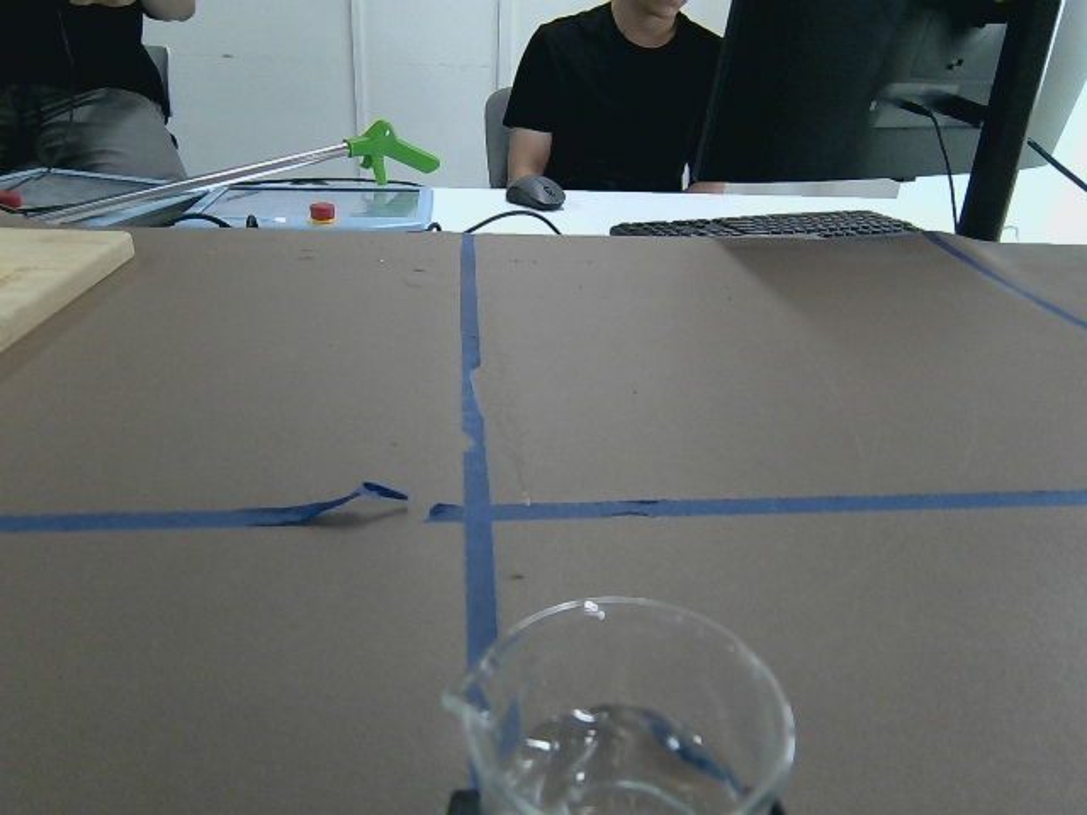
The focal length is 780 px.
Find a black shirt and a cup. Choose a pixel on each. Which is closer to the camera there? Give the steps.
Black shirt: at (620, 106), depth ≈ 159.0 cm
Cup: at (613, 705), depth ≈ 20.2 cm
Comparison: 20.2 < 159.0
Answer: cup
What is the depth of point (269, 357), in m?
0.41
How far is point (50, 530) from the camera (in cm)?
27.1
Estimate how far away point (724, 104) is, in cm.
67.6
